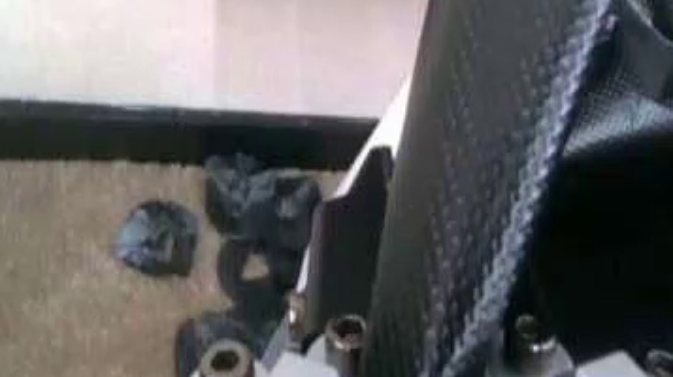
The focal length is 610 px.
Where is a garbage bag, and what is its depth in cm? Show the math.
Pixel: (157, 238)
Endpoints: (119, 231), (195, 245)
Apparent span = sqrt((195 - 119)^2 + (245 - 231)^2) = 77 px
Physical span: about 6.2 cm
Depth = focal length * physical span / apparent span = 610 * 6.2 / 77 = 49.1 cm
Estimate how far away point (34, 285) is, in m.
0.460
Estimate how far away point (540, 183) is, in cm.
8.4
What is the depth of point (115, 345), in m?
0.457
